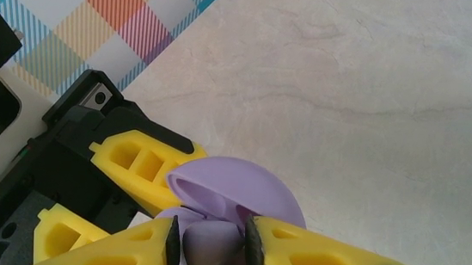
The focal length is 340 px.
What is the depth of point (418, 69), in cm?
38.2
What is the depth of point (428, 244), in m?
0.282
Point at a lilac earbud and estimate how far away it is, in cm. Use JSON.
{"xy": [209, 259], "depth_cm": 9.2}
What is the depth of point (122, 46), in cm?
71.5
